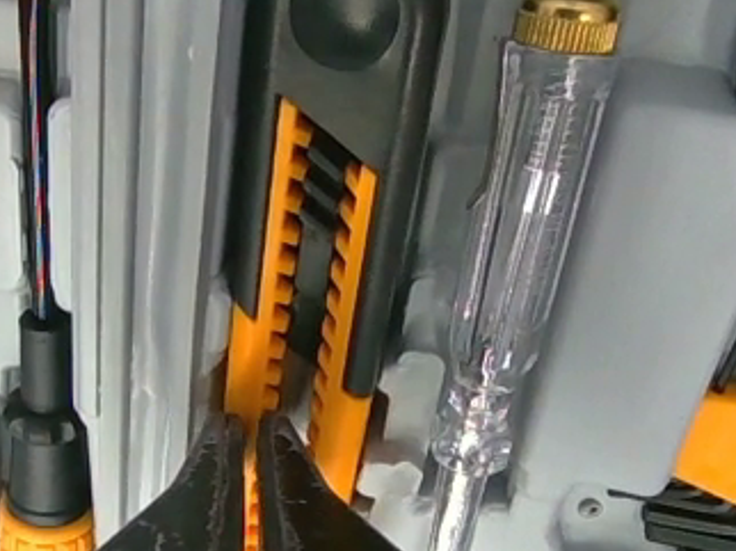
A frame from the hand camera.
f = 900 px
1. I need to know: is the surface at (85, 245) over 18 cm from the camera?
No.
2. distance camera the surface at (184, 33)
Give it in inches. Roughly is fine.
5
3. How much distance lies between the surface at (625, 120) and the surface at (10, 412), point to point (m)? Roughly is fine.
0.11
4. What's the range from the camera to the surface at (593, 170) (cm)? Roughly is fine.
13
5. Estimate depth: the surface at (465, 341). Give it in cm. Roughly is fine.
14
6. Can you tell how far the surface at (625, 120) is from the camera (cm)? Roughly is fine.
12
